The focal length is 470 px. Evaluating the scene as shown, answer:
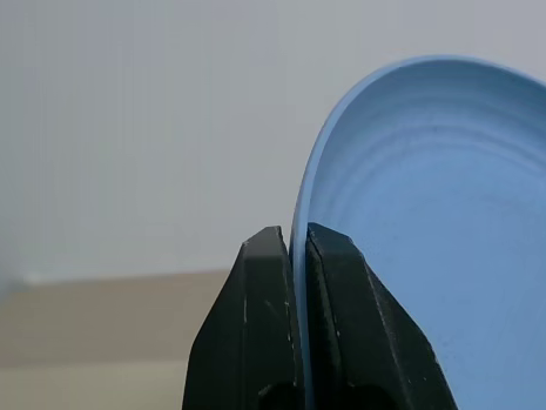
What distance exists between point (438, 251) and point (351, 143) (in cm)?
4.2

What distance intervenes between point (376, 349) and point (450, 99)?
0.122 metres

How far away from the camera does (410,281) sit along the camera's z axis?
5.09 inches

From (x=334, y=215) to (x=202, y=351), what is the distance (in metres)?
0.067

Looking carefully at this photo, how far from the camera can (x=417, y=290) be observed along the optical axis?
0.423ft

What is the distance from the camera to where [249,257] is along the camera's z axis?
7.9 cm

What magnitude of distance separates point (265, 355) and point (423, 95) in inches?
4.67

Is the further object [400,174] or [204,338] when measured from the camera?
[400,174]

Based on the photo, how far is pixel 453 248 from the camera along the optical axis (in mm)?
144

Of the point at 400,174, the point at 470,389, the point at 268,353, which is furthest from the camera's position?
the point at 400,174

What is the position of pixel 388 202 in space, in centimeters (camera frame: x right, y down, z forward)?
(3.4, -0.1, 13.9)

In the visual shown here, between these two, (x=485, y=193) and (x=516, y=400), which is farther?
(x=485, y=193)

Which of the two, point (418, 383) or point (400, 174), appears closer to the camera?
point (418, 383)

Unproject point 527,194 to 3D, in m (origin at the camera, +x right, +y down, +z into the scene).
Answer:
(0.092, -0.004, 0.172)

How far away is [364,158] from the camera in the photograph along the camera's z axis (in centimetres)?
13.7

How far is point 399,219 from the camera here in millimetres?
139

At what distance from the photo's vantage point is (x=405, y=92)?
0.486 feet

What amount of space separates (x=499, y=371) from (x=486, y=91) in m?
0.096

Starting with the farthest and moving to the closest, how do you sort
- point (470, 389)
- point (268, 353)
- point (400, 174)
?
point (400, 174)
point (470, 389)
point (268, 353)

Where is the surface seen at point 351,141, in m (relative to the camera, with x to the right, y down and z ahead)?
(0.022, -0.018, 0.133)

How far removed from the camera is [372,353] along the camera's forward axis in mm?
63

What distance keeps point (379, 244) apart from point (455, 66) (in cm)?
7.1

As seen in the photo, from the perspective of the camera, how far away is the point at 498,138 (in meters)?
0.174
